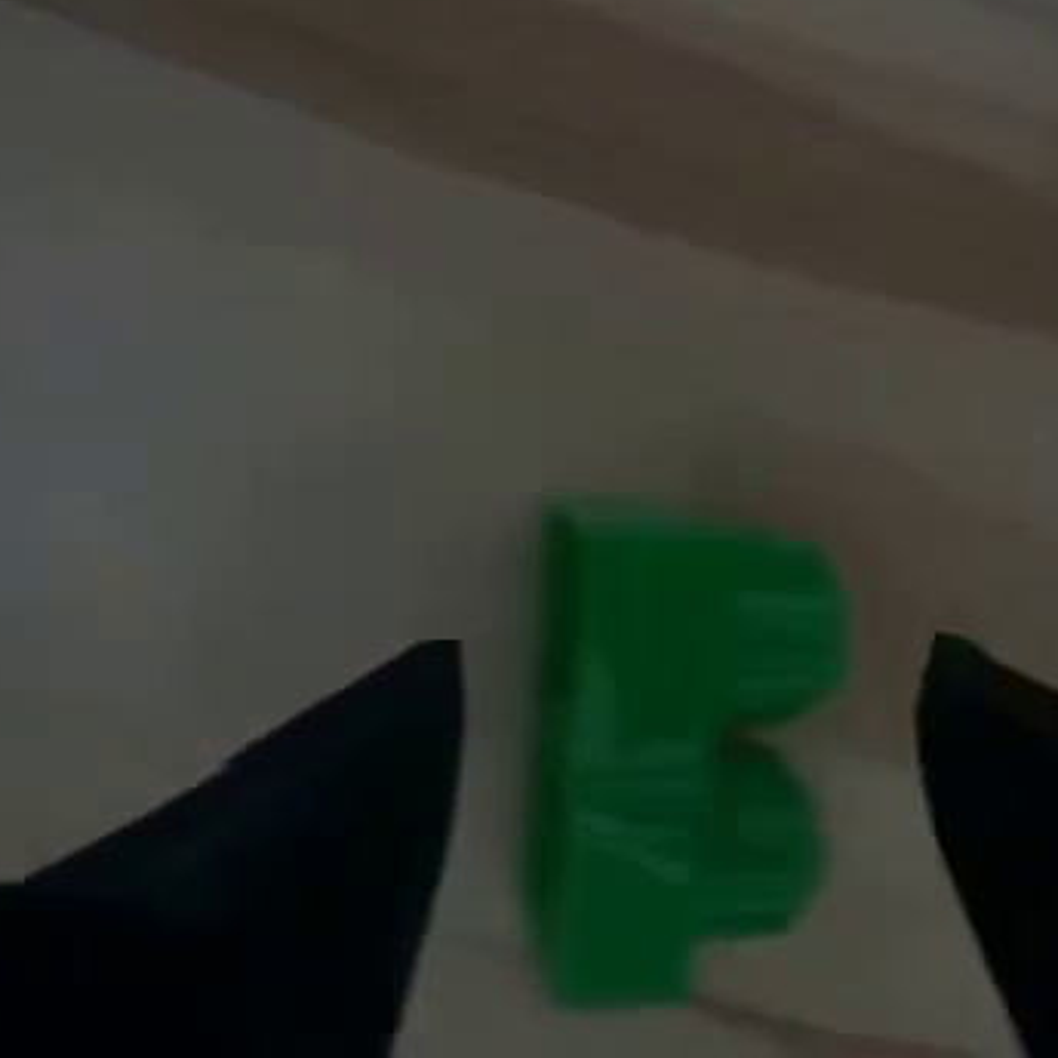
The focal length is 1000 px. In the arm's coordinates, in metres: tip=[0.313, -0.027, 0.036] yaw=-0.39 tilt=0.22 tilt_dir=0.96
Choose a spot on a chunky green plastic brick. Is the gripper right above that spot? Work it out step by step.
Chunky green plastic brick: pixel (665, 733)
Going straight down, the gripper lands at: (683, 646)
Gap right in the image ≈ -0.002 m
Gap up in the image ≈ -0.012 m
Image right, in the arm's axes = (cos(yaw), sin(yaw)) = (cos(-0.39), sin(-0.39)) = (0.925, -0.380)
Image up, in the arm's axes = (-sin(yaw), cos(yaw)) = (0.380, 0.925)
Move = gap right × image right + gap up × image up = -0.002 × (0.925, -0.380) + (-0.012) × (0.380, 0.925) = (-0.006, -0.010) m
Target = tip + move = (0.313, -0.027) + (-0.006, -0.010) = (0.307, -0.037) m
Length of the move = √((-0.006)² + (-0.010)²) = 0.012 m
Lined up (within 0.02 m)? 0.012 < 0.02, so yes
